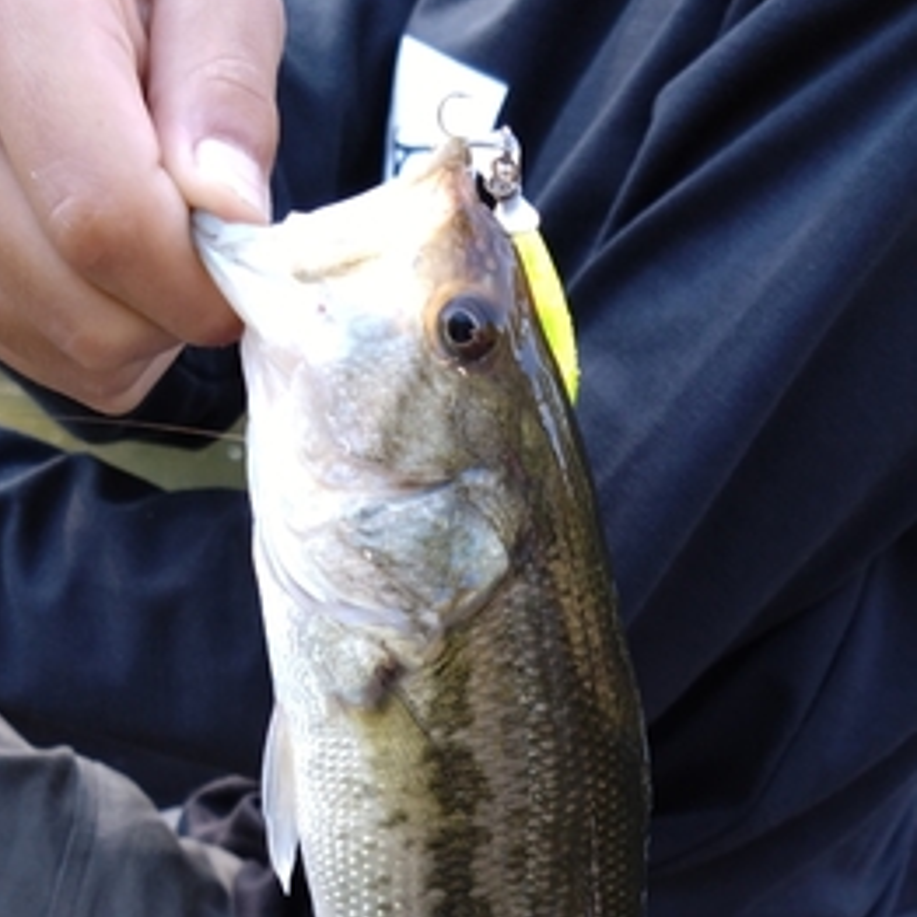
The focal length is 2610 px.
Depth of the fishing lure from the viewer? 49.1 cm
